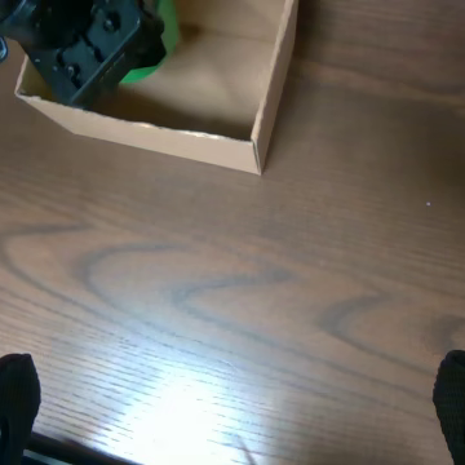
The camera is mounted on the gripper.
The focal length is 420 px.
Q: How far away along the pointing direction is the box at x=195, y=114 from the gripper fingertips? No need to be exact. Spell it out.
A: Thirty-five centimetres.
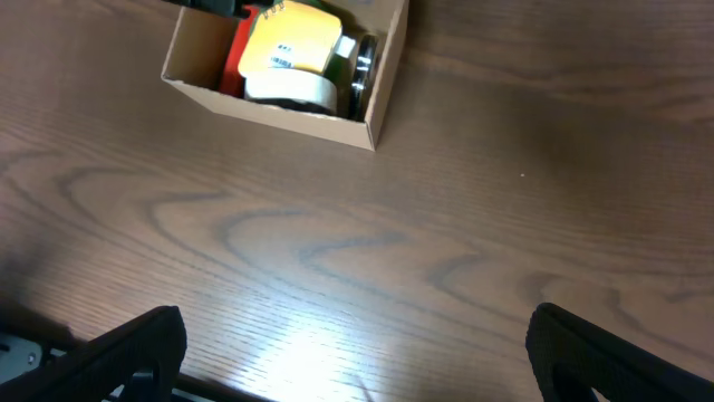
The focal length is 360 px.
Q: How far away along the pointing direction is the box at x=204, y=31 from the gripper fingertips? No need to be exact. Spell it out.
A: Thirty-one centimetres.
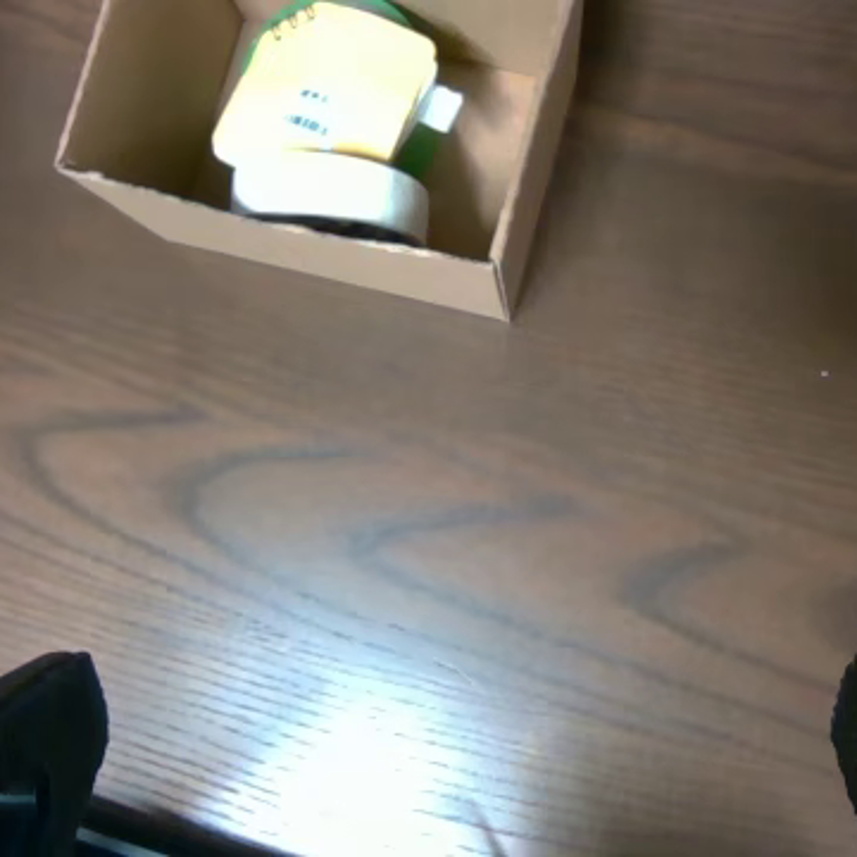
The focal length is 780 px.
Q: How far away along the pointing direction is the box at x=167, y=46 from the gripper fingertips? No need to be exact. Spell it out.
A: Thirty-three centimetres.
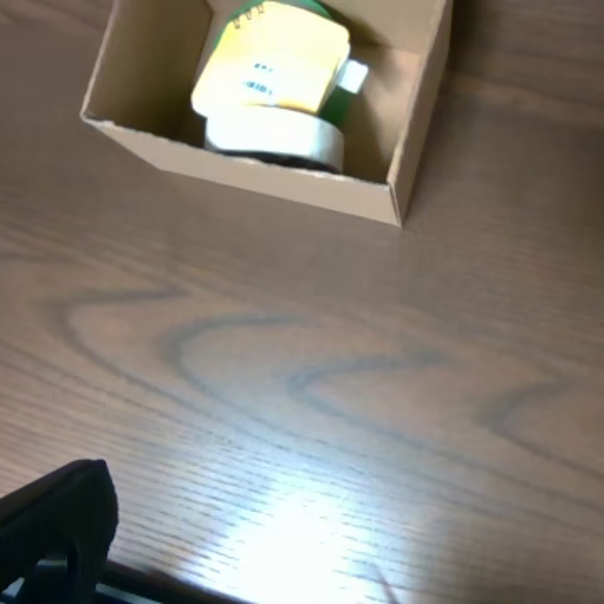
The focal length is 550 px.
Q: How far away along the pointing direction is the yellow spiral notebook from the gripper fingertips? No need to be exact. Spell it out.
A: Twenty-six centimetres.
